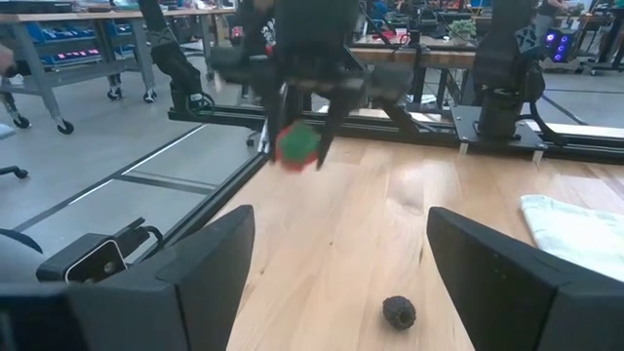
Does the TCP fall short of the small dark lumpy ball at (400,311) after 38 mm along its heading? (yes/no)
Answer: yes
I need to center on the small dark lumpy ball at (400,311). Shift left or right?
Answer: right
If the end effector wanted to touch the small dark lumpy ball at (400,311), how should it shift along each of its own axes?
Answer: right by 54 mm, down by 120 mm, forward by 83 mm
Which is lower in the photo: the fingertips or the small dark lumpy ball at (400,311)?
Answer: the small dark lumpy ball at (400,311)
